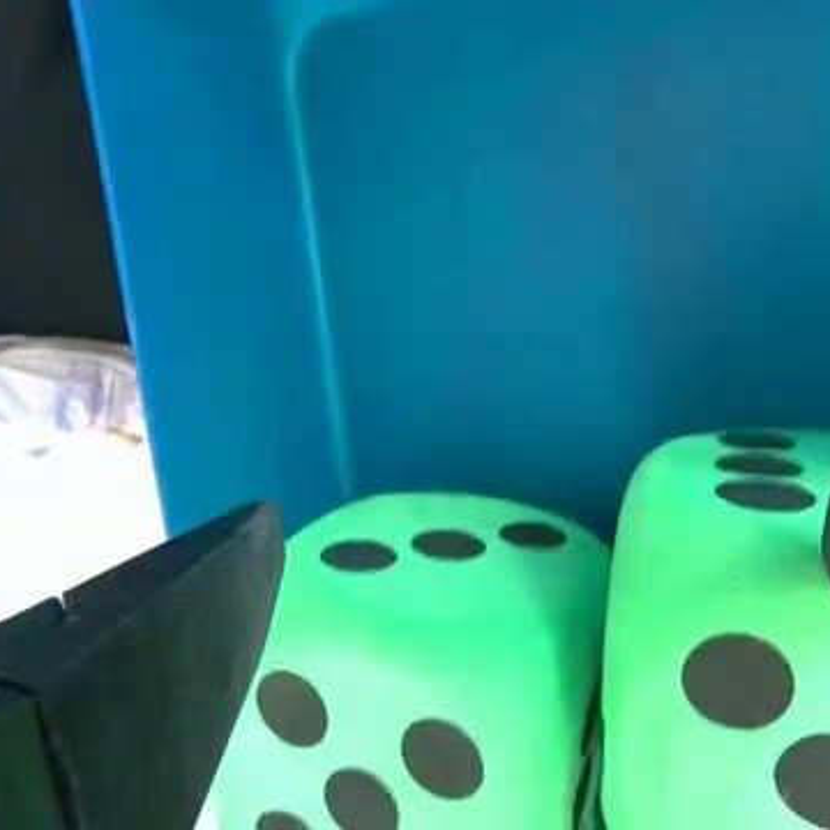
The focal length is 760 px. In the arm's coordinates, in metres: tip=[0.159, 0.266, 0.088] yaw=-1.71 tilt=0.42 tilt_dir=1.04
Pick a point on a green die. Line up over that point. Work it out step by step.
Green die: pixel (748, 718)
Where the gripper would land: (659, 440)
Gap right in the image ≈ 0.025 m
Gap up in the image ≈ -0.032 m
Image right, in the arm's axes = (cos(yaw), sin(yaw)) = (cos(-1.71), sin(-1.71)) = (-0.139, -0.990)
Image up, in the arm's axes = (-sin(yaw), cos(yaw)) = (0.990, -0.139)
Move = gap right · image right + gap up · image up = 0.025 · (-0.139, -0.990) + (-0.032) · (0.990, -0.139) = (-0.035, -0.020) m
New position = tip + move = (0.159, 0.266) + (-0.035, -0.020) = (0.124, 0.246) m
Distance to move = √((-0.035)² + (-0.020)²) = 0.040 m
Lined up already (within 0.02 m)? 0.040 ≥ 0.02, so no
